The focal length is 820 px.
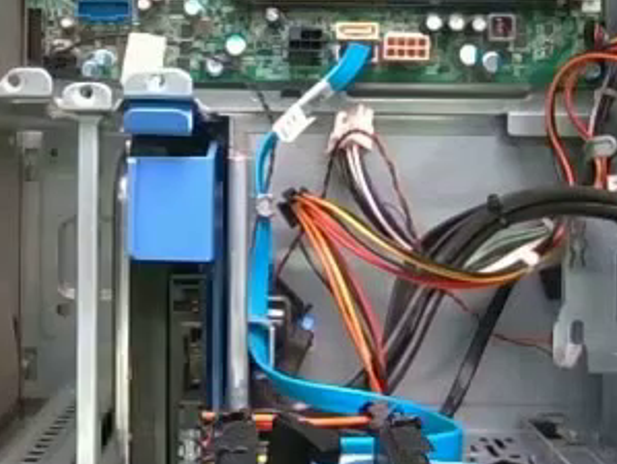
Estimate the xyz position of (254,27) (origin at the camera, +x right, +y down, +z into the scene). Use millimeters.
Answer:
(-23, -86, 337)

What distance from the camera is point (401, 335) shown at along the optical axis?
30.1cm

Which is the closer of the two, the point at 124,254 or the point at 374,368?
the point at 124,254

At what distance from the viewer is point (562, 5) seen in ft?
1.119

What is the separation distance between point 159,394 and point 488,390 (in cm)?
19.8

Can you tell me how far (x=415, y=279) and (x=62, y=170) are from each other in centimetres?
16.5

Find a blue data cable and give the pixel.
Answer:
(322, 456)

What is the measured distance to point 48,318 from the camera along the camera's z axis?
1.176 ft

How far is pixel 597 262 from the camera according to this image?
1.018 ft

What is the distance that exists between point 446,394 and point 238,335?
173 millimetres

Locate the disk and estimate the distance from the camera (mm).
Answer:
[180, 345], 211 mm

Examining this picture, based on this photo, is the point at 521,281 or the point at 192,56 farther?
the point at 521,281

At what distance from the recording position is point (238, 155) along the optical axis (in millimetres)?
214

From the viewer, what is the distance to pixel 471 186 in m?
0.359

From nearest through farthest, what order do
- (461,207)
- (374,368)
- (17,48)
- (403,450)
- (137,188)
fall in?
(403,450)
(137,188)
(374,368)
(17,48)
(461,207)

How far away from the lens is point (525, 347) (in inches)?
14.56

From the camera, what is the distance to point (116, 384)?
0.215m

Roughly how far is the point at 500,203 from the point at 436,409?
109 mm

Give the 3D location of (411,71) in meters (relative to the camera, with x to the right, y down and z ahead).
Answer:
(0.043, -0.068, 0.343)
